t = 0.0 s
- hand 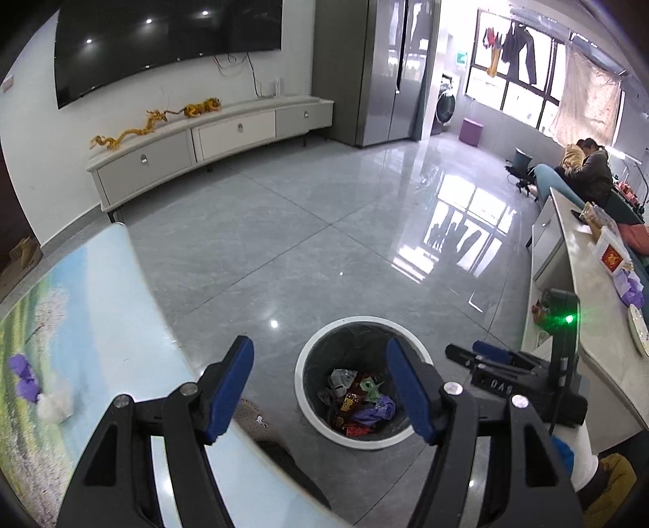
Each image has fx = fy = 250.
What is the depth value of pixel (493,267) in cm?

101.3 cm.

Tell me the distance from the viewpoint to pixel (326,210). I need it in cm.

119.8 cm.

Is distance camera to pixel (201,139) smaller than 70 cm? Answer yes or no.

No.

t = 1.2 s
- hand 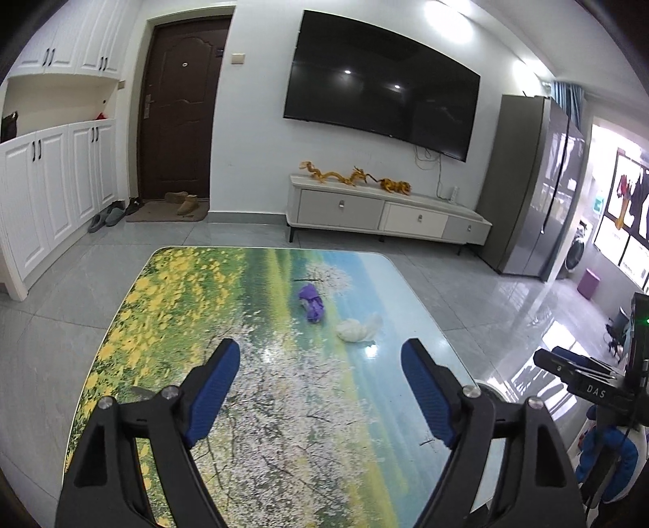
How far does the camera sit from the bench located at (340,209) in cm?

162.4 cm.

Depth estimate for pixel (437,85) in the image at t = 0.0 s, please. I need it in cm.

190.8 cm.

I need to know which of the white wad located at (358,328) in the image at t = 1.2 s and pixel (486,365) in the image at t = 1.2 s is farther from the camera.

Pixel (486,365) in the image at t = 1.2 s.

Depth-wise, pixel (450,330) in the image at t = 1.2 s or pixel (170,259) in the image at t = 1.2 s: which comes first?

Pixel (170,259) in the image at t = 1.2 s.

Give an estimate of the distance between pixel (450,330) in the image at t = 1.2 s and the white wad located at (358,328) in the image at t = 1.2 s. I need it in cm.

102.4 cm.

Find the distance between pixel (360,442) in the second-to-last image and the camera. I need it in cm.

31.0 cm.

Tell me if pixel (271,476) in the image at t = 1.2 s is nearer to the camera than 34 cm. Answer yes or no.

Yes.

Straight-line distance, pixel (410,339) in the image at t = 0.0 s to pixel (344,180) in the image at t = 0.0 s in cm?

122.4 cm.

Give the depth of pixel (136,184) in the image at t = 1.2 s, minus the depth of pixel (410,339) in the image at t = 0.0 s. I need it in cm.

145.2 cm.

